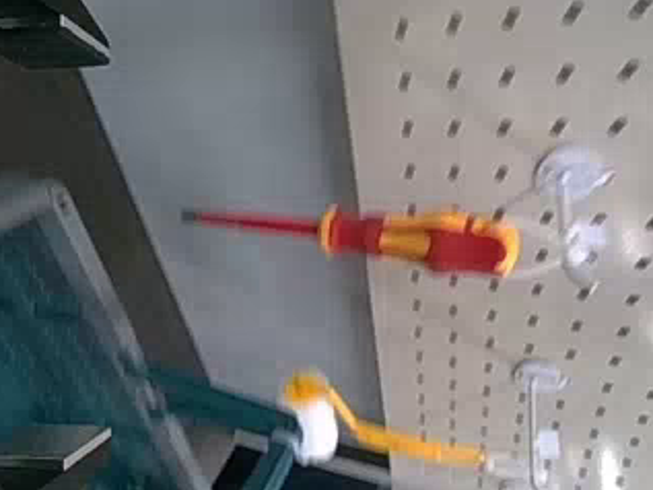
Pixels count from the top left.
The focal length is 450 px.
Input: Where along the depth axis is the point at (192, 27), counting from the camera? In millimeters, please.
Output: 333
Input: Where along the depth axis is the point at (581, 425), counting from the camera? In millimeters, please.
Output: 363
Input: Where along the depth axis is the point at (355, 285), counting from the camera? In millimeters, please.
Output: 411
